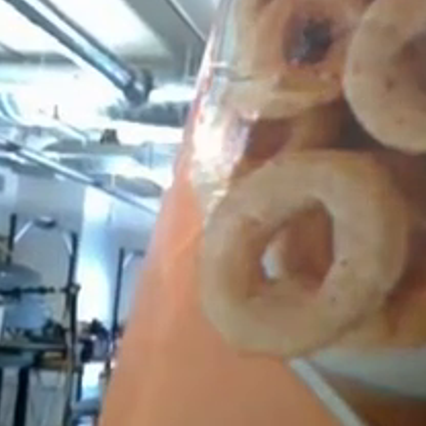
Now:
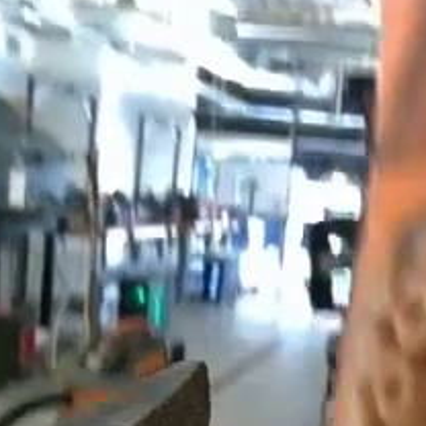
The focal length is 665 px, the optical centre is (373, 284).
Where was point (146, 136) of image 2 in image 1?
[125, 267]
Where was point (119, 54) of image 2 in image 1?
[102, 190]
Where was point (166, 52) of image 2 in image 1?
[148, 186]
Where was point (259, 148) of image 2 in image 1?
hidden
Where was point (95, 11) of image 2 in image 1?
[78, 149]
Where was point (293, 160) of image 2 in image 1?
hidden
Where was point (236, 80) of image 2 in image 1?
hidden
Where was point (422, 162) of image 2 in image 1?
moved
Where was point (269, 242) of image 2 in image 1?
hidden
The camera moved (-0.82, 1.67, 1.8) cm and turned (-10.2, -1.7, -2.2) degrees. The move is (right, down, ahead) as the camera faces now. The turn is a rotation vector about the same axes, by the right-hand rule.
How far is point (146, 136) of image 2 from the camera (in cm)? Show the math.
In image 1: (125, 267)
Lens distortion: small
Corrected for the turn = (125, 267) rotated by (10.2, 1.7, 2.2) degrees = (145, 138)
Disparity in y = 138 - 136 = 2 px, too small to triangulate
Estimated depth ~ 490.2 cm
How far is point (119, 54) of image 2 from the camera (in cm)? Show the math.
In image 1: (102, 190)
Lens distortion: small
Corrected for the turn = (102, 190) rotated by (10.2, 1.7, 2.2) degrees = (120, 56)
Disparity in y = 56 - 54 = 2 px, too small to triangulate
Estimated depth ~ 480.1 cm
